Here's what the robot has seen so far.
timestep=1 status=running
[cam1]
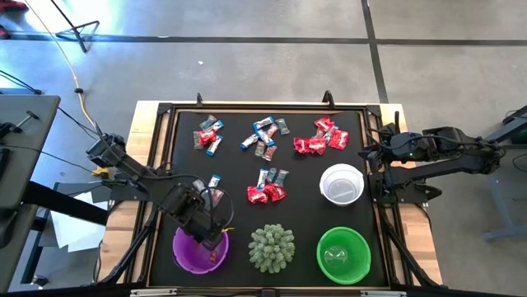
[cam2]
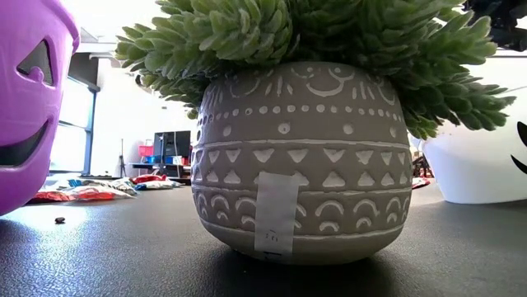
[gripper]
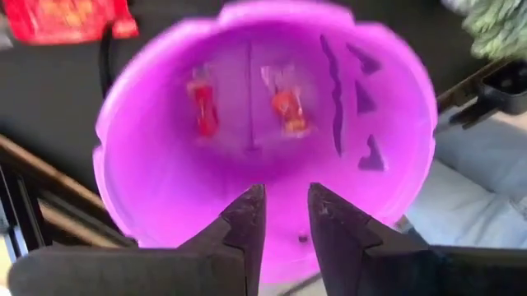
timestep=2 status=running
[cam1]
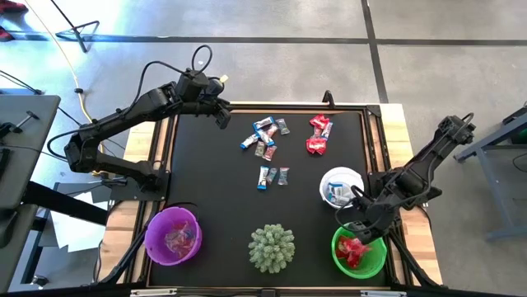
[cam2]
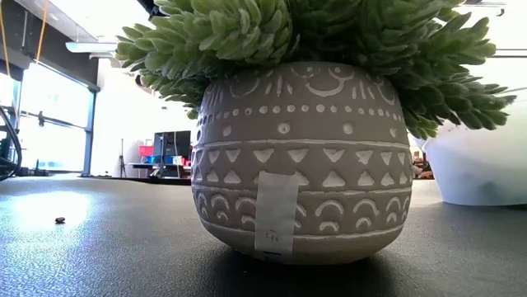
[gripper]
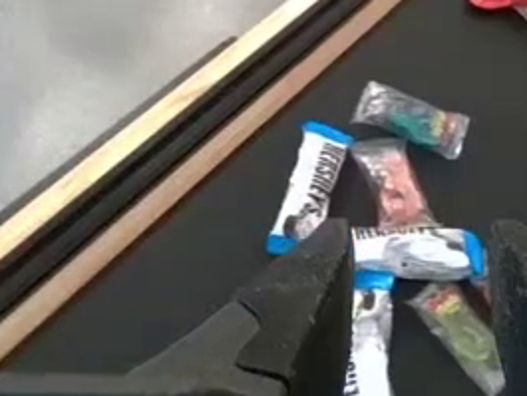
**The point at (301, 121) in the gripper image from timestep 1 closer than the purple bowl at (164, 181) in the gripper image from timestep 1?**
no

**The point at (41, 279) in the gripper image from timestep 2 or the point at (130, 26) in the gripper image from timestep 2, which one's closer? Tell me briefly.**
The point at (41, 279) in the gripper image from timestep 2 is in front.

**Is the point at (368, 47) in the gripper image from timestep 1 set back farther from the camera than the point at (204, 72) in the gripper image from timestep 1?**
no

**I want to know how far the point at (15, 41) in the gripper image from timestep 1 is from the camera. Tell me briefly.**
Approximately 19.8cm.

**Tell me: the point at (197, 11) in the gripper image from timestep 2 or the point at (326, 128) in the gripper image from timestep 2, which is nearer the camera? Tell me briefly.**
Looks like the point at (326, 128) in the gripper image from timestep 2.

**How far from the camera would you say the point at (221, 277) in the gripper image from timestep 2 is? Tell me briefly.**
Its depth is about 38.8cm.

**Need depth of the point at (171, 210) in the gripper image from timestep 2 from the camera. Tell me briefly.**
Roughly 40.7cm from the viewpoint.

